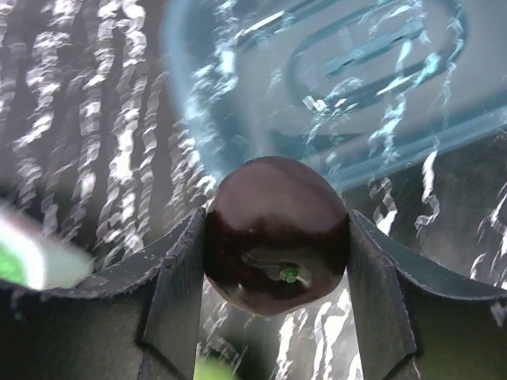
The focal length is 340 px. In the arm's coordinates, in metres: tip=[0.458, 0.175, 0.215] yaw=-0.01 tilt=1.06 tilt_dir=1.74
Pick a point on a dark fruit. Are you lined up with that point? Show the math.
Dark fruit: at (277, 248)
Going straight down, the gripper lands at: (279, 218)
Error right in the picture ≈ 0.007 m
Error up in the picture ≈ -0.011 m
Picture right, in the arm's axes = (cos(yaw), sin(yaw)) = (cos(-0.01), sin(-0.01)) = (1.000, -0.010)
Picture up, in the arm's axes = (-sin(yaw), cos(yaw)) = (0.010, 1.000)
Move = error right · picture right + error up · picture up = 0.007 · (1.000, -0.010) + (-0.011) · (0.010, 1.000) = (0.007, -0.011) m
Target = tip + move = (0.458, 0.175) + (0.007, -0.011) = (0.465, 0.164) m
Distance to move = √(0.007² + (-0.011)²) = 0.013 m
Lined up (within 0.02 m)? 0.013 < 0.02, so yes
